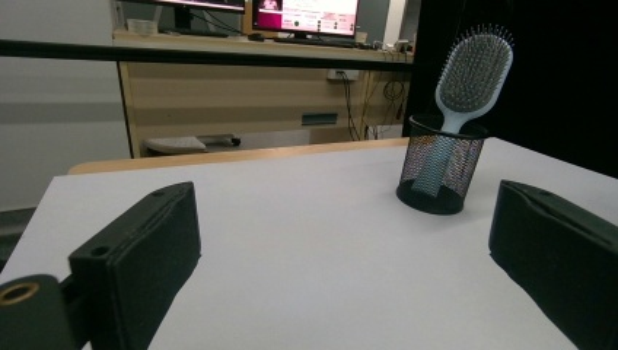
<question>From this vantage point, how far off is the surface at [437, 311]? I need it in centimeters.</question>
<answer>It's about 23.3 centimeters away.</answer>
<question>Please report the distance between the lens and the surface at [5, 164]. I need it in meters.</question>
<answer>1.122 meters or so.</answer>
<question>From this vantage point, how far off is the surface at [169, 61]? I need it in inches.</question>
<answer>It's 39.5 inches away.</answer>
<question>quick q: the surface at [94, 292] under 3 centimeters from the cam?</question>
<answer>no</answer>
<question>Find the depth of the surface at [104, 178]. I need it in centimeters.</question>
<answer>The camera is 37.5 centimeters from the surface at [104, 178].</answer>
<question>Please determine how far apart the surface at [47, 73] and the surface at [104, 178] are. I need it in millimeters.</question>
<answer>Approximately 1044 millimeters.</answer>
